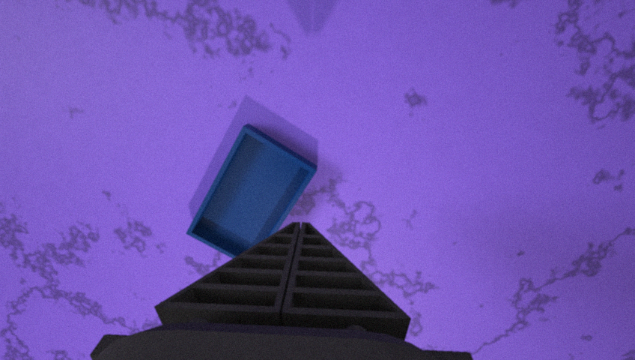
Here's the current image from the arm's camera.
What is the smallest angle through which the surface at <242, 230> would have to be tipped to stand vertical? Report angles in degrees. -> 90
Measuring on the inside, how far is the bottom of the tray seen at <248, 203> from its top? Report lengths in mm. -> 8
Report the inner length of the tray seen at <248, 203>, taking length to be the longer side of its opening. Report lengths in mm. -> 75
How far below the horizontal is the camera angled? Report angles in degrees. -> 72
